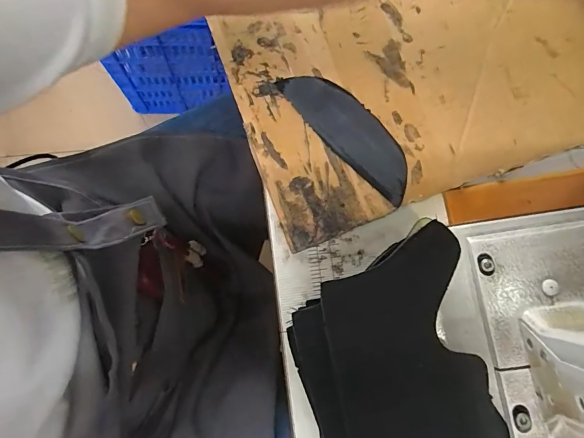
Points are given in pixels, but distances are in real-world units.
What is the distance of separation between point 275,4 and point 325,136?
0.126 meters

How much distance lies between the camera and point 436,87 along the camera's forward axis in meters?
0.335

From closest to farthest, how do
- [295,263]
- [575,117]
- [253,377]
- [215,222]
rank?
[295,263]
[575,117]
[253,377]
[215,222]

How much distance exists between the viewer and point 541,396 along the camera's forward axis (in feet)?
0.877

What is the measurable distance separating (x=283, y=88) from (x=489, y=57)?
190mm

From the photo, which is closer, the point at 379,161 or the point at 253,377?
the point at 379,161

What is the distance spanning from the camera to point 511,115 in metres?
0.332

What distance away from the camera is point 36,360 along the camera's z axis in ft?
0.740

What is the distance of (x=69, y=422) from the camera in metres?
0.249

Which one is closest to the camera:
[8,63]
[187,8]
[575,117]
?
[8,63]

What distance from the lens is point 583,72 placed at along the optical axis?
0.344 meters

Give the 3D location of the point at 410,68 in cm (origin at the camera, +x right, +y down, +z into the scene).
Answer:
(10.7, -13.5, 33.7)

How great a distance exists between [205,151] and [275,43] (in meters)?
0.177

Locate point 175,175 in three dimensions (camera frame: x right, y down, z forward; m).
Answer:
(-0.143, -0.053, 0.458)

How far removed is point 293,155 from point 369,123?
74mm

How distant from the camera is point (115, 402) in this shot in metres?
0.260

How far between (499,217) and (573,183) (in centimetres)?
6.8

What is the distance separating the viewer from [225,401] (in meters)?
0.405

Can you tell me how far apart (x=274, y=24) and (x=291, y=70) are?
0.047 metres

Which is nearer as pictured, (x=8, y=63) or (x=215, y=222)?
(x=8, y=63)

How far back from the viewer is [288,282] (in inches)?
11.85

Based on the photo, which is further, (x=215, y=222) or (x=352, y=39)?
(x=215, y=222)

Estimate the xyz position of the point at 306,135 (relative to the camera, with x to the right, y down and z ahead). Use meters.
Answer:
(0.012, -0.071, 0.316)
